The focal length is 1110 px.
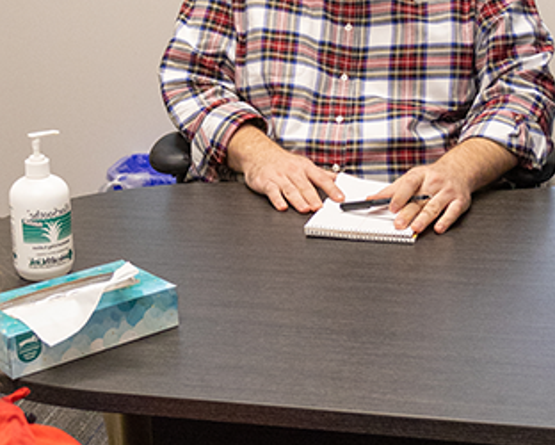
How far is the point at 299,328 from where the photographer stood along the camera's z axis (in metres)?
1.21

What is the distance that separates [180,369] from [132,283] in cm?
13

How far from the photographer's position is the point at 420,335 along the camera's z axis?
119 cm

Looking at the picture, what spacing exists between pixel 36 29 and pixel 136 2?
0.35 metres

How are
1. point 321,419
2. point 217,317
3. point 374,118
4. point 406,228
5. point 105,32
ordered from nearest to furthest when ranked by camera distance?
point 321,419 → point 217,317 → point 406,228 → point 374,118 → point 105,32

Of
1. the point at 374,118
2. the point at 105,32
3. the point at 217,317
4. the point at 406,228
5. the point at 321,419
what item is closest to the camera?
the point at 321,419

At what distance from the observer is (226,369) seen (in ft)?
3.70

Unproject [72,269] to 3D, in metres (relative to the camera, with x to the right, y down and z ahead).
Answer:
(-0.25, 0.06, 1.38)

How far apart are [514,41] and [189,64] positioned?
62 cm

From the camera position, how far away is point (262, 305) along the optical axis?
1276 mm

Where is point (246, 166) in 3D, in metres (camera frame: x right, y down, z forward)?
(-0.05, -0.09, 1.78)

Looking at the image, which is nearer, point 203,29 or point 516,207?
point 516,207

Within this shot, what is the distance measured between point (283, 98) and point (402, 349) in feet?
3.41

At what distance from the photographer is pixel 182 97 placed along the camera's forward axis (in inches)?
80.9

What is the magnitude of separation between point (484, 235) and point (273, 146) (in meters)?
0.46

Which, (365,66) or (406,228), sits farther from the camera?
(365,66)

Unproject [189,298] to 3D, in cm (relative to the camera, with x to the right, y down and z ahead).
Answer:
(-10, 9, 130)

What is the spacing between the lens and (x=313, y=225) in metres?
1.50

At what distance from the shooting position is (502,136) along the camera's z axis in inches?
72.4

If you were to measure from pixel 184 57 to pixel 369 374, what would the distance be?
1121 millimetres

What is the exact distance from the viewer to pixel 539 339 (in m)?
1.18

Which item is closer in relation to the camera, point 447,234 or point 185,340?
point 185,340

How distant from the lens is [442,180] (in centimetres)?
158
